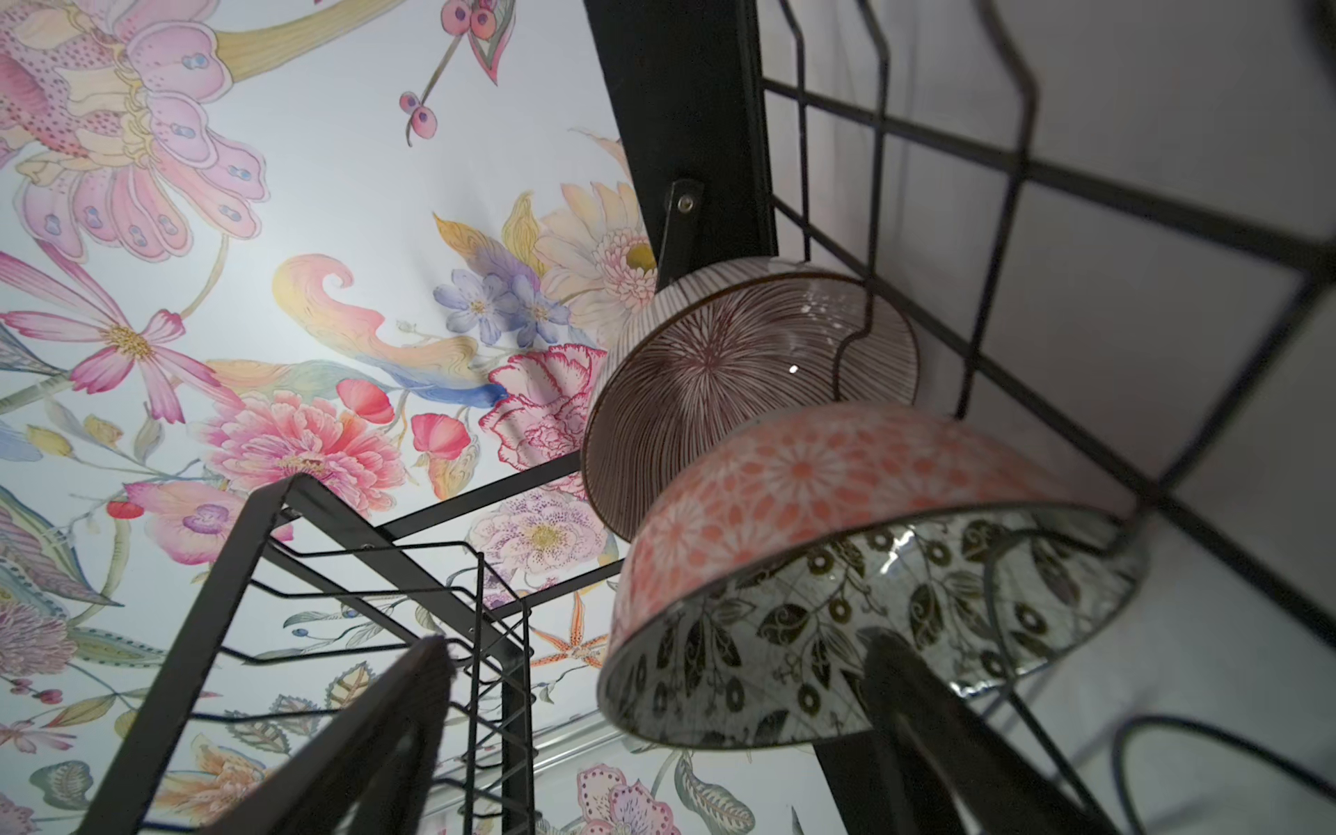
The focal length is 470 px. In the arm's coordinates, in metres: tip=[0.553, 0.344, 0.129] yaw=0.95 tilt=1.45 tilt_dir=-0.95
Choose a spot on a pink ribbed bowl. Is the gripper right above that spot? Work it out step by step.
Pink ribbed bowl: pixel (729, 376)
Going straight down, the gripper lands at: (645, 664)
Gap right in the picture ~ -0.032 m, after correcting for the viewing angle (in raw pixels, the point is right of the landing spot)
Gap up in the picture ~ -0.102 m, after correcting for the viewing angle (in raw pixels, the point is above the landing spot)
Picture right, in the arm's axes = (cos(yaw), sin(yaw)) = (cos(0.95), sin(0.95)) = (0.582, 0.813)
Picture up, in the arm's axes = (-sin(yaw), cos(yaw)) = (-0.813, 0.582)
Move = gap right * picture right + gap up * picture up = -0.032 * (0.582, 0.813) + (-0.102) * (-0.813, 0.582) = (0.064, -0.085) m
Target = tip + move = (0.553, 0.344) + (0.064, -0.085) = (0.617, 0.259) m
Length of the move = sqrt(0.064**2 + (-0.085)**2) = 0.106 m
Lined up (within 0.02 m)? 0.106 >= 0.02, so no
